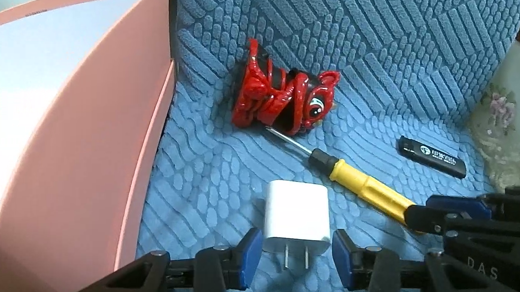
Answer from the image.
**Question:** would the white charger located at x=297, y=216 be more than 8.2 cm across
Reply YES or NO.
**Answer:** NO

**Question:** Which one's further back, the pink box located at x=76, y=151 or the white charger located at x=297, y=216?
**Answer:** the white charger

